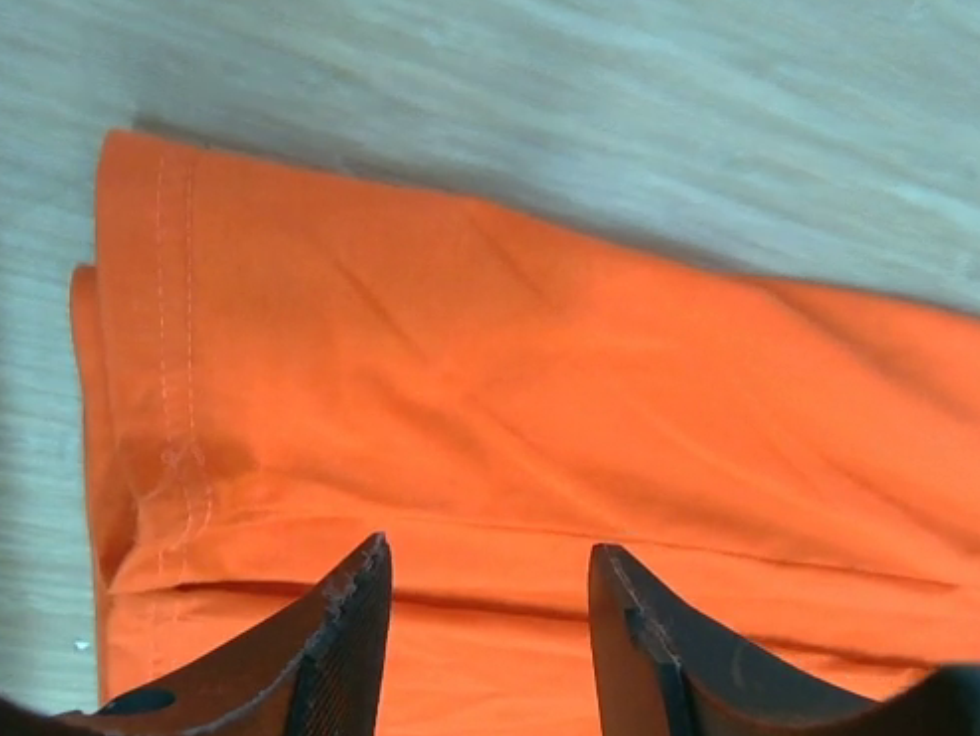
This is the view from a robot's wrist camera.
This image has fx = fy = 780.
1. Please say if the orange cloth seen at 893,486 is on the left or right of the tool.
Looks like right.
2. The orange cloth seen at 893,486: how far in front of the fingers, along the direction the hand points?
The orange cloth seen at 893,486: 74 millimetres.
